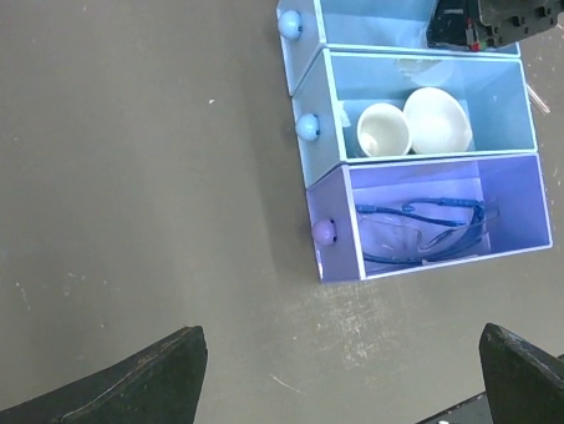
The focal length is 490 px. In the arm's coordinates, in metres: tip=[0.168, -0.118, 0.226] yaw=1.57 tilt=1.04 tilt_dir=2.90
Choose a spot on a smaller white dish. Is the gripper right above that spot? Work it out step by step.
Smaller white dish: pixel (382, 126)
Going straight down, the gripper lands at: (233, 339)
Error right in the picture ≈ 0.102 m
Error up in the picture ≈ 0.159 m
Picture right, in the arm's axes = (cos(yaw), sin(yaw)) = (cos(1.57), sin(1.57)) = (0.001, 1.000)
Picture up, in the arm's axes = (-sin(yaw), cos(yaw)) = (-1.000, 0.001)
Move = error right × picture right + error up × picture up = 0.102 × (0.001, 1.000) + 0.159 × (-1.000, 0.001) = (-0.159, 0.102) m
Goal = tip + move = (0.168, -0.118) + (-0.159, 0.102) = (0.009, -0.016) m
Length of the move = √((-0.159)² + 0.102²) = 0.189 m
Lined up (within 0.02 m)? 0.189 ≥ 0.02, so no
